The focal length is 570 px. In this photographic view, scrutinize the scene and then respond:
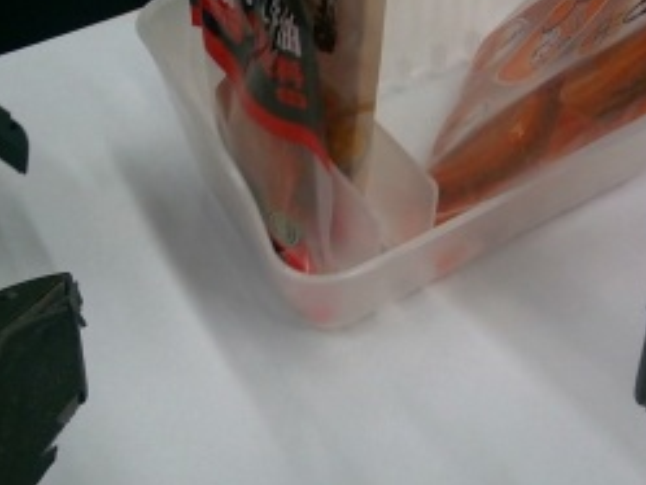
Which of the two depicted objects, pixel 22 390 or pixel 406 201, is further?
pixel 406 201

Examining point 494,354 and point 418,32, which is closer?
point 494,354

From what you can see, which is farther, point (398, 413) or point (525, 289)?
point (525, 289)

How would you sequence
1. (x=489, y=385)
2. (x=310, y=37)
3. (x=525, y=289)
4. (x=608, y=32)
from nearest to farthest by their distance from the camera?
(x=310, y=37) < (x=608, y=32) < (x=489, y=385) < (x=525, y=289)

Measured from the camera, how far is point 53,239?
0.922ft

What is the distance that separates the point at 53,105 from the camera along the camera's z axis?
351 millimetres

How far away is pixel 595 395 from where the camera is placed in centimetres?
21.8

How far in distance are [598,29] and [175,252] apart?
0.658ft

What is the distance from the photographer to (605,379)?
0.727 feet

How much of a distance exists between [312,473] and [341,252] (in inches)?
3.24

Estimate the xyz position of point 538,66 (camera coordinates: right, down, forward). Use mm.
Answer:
(87, -72, 233)

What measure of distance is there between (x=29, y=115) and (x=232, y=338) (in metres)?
0.212

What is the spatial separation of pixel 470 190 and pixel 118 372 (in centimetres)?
16.6

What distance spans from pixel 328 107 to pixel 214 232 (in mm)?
99

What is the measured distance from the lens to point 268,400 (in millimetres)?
223

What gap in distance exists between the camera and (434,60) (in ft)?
1.131

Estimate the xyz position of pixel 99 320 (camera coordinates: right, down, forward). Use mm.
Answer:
(-100, 35, 250)

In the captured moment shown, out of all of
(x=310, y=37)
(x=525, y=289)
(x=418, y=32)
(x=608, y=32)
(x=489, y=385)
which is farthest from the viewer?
(x=418, y=32)

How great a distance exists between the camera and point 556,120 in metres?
0.206

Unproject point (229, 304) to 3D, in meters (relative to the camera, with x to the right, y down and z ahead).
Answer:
(-0.042, 0.028, 0.252)

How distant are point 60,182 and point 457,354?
0.744 ft

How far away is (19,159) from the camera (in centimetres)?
23.4

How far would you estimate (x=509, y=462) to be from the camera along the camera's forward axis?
0.667ft
